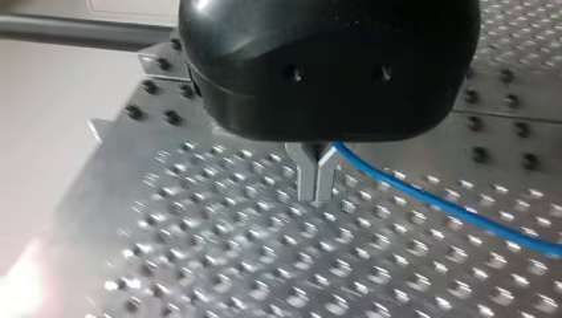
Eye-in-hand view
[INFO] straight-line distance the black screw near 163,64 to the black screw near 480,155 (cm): 25.0
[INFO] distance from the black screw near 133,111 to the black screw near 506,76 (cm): 28.8
